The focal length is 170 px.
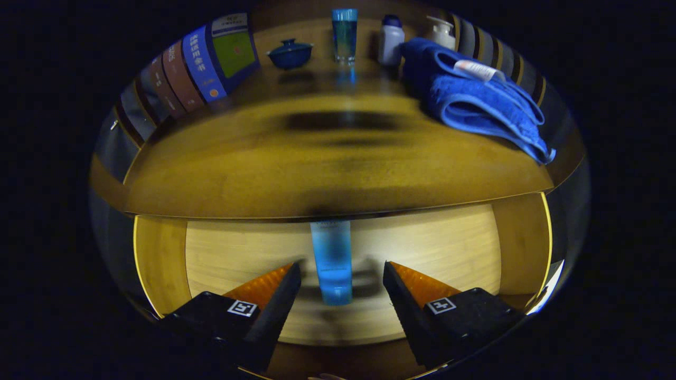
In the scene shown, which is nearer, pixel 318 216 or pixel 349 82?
pixel 318 216

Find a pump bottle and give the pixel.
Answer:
[442, 31]

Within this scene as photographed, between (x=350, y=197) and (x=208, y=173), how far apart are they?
100 millimetres

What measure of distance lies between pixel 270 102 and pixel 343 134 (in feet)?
0.31

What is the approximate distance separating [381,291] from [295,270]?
0.336 feet

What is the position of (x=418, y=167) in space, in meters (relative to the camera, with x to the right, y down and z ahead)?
(0.043, -0.019, 0.091)

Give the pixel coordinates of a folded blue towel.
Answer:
(475, 105)

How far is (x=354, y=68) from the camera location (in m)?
0.17

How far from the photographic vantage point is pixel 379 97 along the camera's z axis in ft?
0.42

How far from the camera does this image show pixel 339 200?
0.272ft

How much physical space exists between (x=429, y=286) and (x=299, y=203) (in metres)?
0.10

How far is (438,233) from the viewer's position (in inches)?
7.45

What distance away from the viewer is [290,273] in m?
0.12

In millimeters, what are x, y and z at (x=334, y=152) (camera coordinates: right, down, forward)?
(-5, -29, 97)

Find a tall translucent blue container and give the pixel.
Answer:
(344, 34)

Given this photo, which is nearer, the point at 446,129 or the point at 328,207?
the point at 328,207

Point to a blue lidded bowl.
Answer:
[290, 54]

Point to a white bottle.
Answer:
(391, 42)

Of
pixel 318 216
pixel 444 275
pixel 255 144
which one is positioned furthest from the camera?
pixel 444 275

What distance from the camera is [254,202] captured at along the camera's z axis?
8.3cm

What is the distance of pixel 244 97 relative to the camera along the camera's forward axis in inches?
5.67

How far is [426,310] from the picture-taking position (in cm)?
5.9
